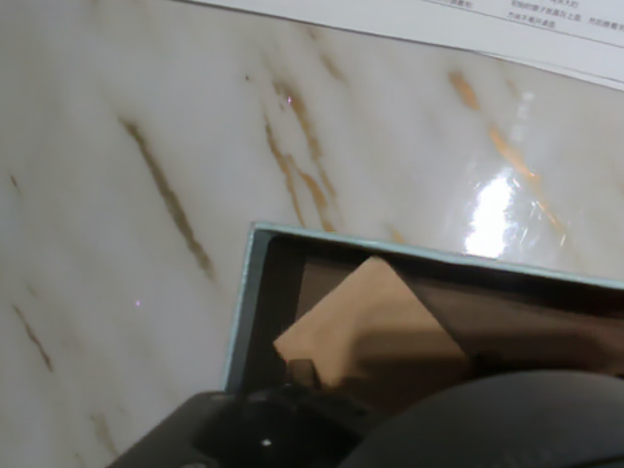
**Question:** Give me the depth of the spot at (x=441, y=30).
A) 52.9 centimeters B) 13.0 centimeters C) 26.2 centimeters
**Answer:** C

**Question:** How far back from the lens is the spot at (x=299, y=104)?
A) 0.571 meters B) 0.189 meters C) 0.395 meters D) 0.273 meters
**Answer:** D

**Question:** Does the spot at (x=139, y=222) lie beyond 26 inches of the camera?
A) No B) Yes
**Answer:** A

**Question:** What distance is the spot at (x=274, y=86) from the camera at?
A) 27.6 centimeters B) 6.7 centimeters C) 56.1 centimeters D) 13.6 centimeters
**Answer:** A

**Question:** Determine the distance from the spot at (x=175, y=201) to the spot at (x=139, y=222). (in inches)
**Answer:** 0.8 inches

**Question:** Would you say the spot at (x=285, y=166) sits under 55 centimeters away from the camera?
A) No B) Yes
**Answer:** B

